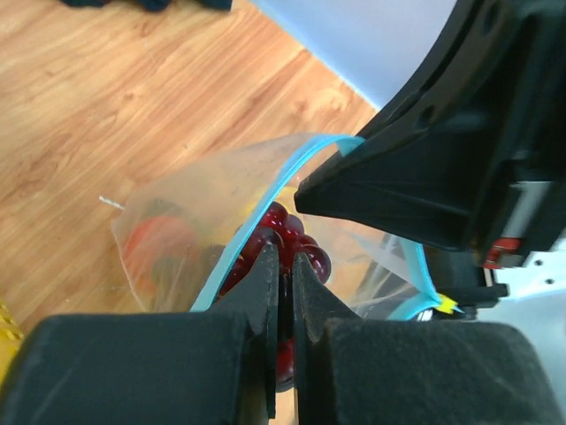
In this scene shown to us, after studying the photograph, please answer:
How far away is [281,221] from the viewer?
172 millimetres

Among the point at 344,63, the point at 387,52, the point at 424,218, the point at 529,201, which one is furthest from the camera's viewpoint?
the point at 344,63

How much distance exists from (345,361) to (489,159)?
0.109 m

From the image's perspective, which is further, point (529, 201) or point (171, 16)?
point (171, 16)

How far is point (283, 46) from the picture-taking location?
1.747 ft

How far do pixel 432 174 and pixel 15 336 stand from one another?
33.1cm

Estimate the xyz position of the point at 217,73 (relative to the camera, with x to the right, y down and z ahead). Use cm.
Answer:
(-9.6, -19.5, 47.1)

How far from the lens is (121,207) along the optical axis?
1.214ft

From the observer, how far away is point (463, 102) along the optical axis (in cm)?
10.2

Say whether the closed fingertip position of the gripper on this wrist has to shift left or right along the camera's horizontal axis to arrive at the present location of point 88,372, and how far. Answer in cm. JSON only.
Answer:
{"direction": "left", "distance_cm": 1.7}

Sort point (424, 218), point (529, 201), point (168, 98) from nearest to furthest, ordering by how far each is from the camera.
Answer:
point (529, 201) < point (424, 218) < point (168, 98)

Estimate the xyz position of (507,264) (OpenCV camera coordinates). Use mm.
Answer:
(86, 19, 135)

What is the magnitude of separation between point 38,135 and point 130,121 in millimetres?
93

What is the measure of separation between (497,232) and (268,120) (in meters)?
0.391

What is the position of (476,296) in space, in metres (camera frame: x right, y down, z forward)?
(0.180, 0.077, 0.328)

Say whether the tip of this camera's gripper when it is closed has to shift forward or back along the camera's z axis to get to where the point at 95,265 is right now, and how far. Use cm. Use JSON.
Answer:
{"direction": "forward", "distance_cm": 19.4}

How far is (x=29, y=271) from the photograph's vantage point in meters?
0.320

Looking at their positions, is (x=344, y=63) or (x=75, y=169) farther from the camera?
(x=344, y=63)

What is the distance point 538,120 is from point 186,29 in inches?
19.20

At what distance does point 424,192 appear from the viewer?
0.138 metres

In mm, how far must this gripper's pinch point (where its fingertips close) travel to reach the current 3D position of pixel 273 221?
27

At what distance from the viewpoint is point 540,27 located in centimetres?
8.3

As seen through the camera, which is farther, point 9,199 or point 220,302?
point 9,199

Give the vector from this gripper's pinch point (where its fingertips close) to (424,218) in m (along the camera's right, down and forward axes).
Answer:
(0.062, -0.017, 0.006)

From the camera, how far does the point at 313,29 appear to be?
0.594 m

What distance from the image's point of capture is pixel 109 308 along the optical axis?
0.335 m

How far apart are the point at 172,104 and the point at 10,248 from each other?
23.4 cm
